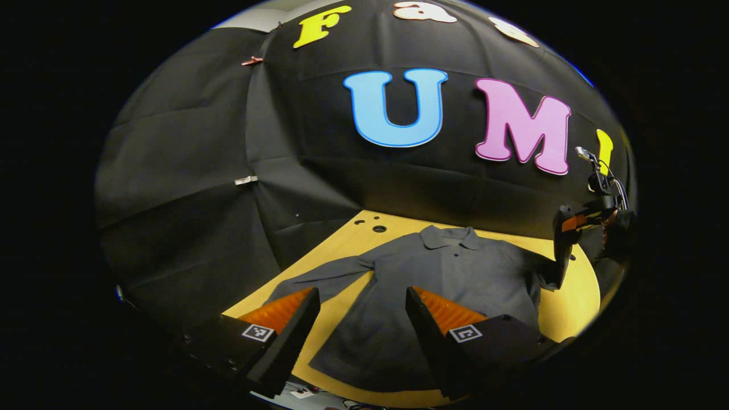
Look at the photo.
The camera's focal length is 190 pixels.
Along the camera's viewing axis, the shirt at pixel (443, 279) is 37.7 centimetres out.
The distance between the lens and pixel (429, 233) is 58.4 centimetres.
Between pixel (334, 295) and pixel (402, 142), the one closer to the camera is pixel (334, 295).
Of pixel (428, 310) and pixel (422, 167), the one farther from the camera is pixel (422, 167).
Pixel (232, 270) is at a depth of 59.6 centimetres.
